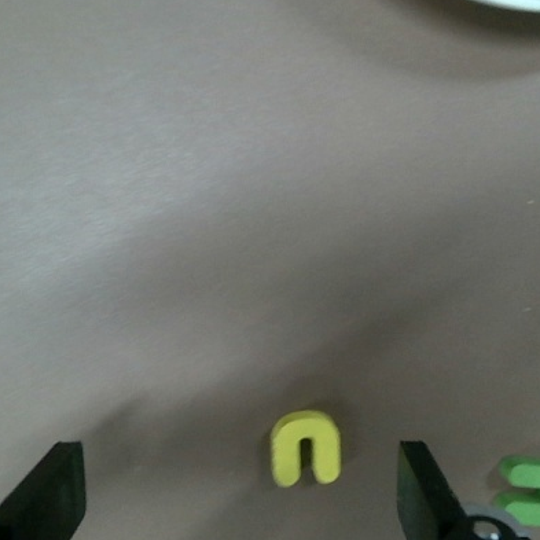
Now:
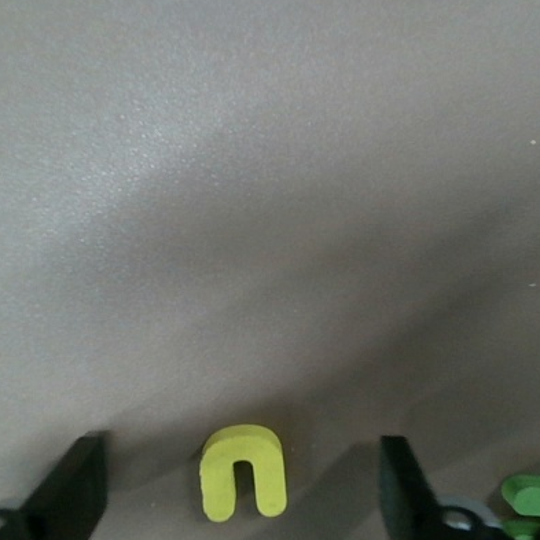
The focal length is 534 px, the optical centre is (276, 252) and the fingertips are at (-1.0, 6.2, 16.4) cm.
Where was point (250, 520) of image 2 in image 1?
[308, 486]
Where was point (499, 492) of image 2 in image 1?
[498, 469]
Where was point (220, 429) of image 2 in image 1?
[289, 413]
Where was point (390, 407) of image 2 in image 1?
[418, 399]
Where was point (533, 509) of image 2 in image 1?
[524, 481]
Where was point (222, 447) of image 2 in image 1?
[291, 427]
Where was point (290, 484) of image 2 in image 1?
[345, 456]
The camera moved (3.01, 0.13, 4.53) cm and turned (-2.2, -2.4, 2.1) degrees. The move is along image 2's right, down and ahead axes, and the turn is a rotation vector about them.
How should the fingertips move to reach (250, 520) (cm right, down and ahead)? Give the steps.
Match in image 1: (308, 486)
Lens distortion: small
With the camera's turn undone = (308, 486) rotated by (2.2, 2.4, -2.1) degrees = (338, 461)
Disparity in x = 338 - 250 = 88 px
Pixels from centre = 338 - 276 = 62 px
Depth = (focal length * move right - pixels from centre * move ahead) / disparity = (534 * 3.01 - 62 * 4.53) / 88 = (1607.34 - 280.86) / 88 = 1326.48 / 88 = 15.1 cm
Right of the camera = (x - centre x) * depth / focal length = (250 - 276) * 15.1 / 534 = -0.7 cm
Down from the camera = (y - centre y) * depth / focal length = (520 - 252) * 15.1 / 534 = 7.6 cm
From the fingertips = (right, down, depth) - fingertips = (-0.7, 7.6, 15.1) - (-1.0, 6.2, 16.4) = (0.3, 1.4, -1.3) cm
If I closed now, would that point be between the fingertips? maybe
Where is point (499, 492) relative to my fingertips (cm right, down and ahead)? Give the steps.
Match in image 1: (498, 469)
Lens distortion: small
With the camera's turn undone = (498, 469) rotated by (2.2, 2.4, -2.1) degrees = (529, 441)
Disparity in y = 441 - 492 = -51 px
Pixels from centre = 441 - 252 = 189 px
Depth = (focal length * move down - pixels from centre * move ahead) / disparity = (534 * 0.13 - 189 * 4.53) / (-51) = (69.42 - 856.17) / (-51) = -786.75 / (-51) = 15.4 cm
Right of the camera = (x - centre x) * depth / focal length = (499 - 276) * 15.4 / 534 = 6.4 cm
Down from the camera = (y - centre y) * depth / focal length = (492 - 252) * 15.4 / 534 = 6.9 cm
From the fingertips = (right, down, depth) - fingertips = (6.4, 6.9, 15.4) - (-1.0, 6.2, 16.4) = (7.4, 0.7, -1.0) cm
If I closed now, would that point be between the fingertips? no
